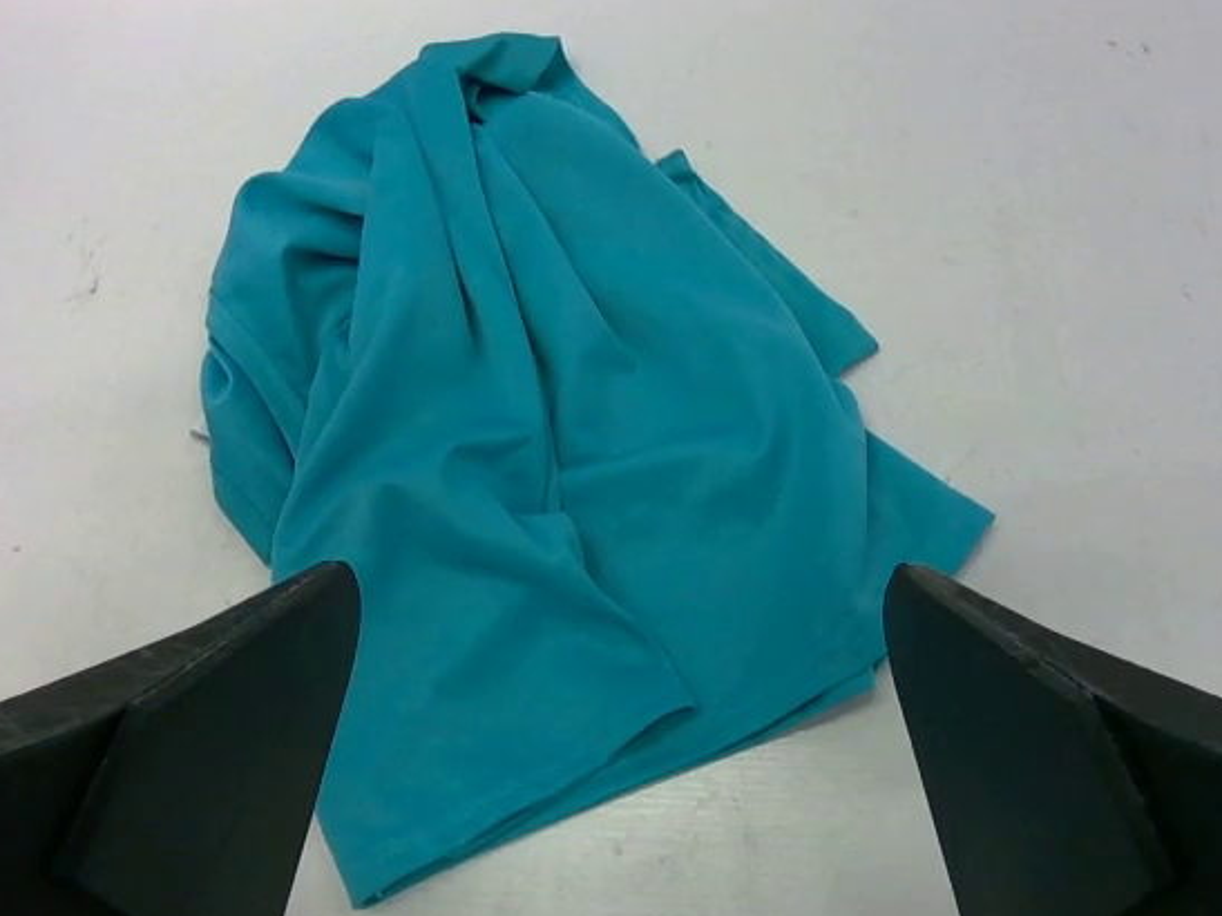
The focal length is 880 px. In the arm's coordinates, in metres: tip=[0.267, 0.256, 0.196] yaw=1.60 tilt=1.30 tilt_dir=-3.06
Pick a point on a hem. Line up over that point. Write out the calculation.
Hem: pixel (541, 785)
Going straight down, the gripper lands at: (695, 728)
Offset right in the image ~ -0.056 m
Offset up in the image ~ -0.020 m
Image right, in the arm's axes = (cos(yaw), sin(yaw)) = (cos(1.60), sin(1.60)) = (-0.029, 1.000)
Image up, in the arm's axes = (-sin(yaw), cos(yaw)) = (-1.000, -0.029)
Move = offset right * image right + offset up * image up = -0.056 * (-0.029, 1.000) + (-0.020) * (-1.000, -0.029) = (0.022, -0.055) m
Target = tip + move = (0.267, 0.256) + (0.022, -0.055) = (0.289, 0.201) m
Distance to move = sqrt(0.022**2 + (-0.055)**2) = 0.059 m
Already lined up (within 0.02 m)? 0.059 >= 0.02, so no
